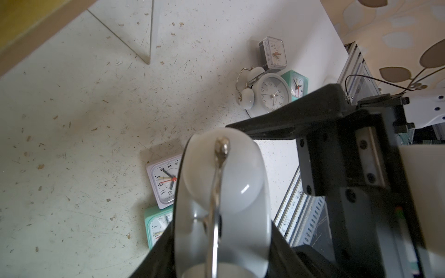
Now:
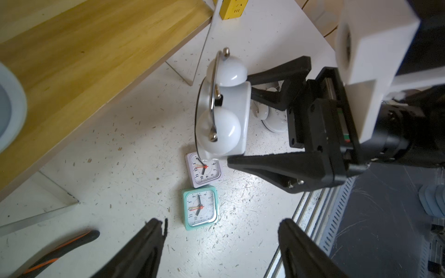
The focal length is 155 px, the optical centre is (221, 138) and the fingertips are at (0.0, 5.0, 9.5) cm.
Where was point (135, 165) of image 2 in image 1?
[70, 186]
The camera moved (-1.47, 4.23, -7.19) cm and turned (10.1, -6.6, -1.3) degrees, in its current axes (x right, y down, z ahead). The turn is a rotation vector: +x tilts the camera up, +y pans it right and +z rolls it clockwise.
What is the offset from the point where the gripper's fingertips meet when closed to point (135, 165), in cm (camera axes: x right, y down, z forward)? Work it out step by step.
Match in image 1: (70, 186)
Lens distortion: small
Without the rotation = (70, 186) rotated by (-10.1, 6.6, 1.3) degrees = (92, 208)
Shift in x = 92 - 135 = -43 px
Pixels from centre = 92 - 221 = -129 px
Depth = (focal length * move right - pixels from centre * move ahead) / shift = (155 * (-1.47) - (-129) * (-7.19)) / (-43) = (-227.85 - 927.51) / (-43) = -1155.36 / (-43) = 26.9 cm
Right of the camera: about -15.0 cm
Down from the camera: about 4.3 cm
From the fingertips = (right, down, depth) - fingertips = (-15.0, 4.3, 26.9) - (0.0, 5.0, 9.5) = (-15.0, -0.7, 17.4) cm
Between the fingers? no
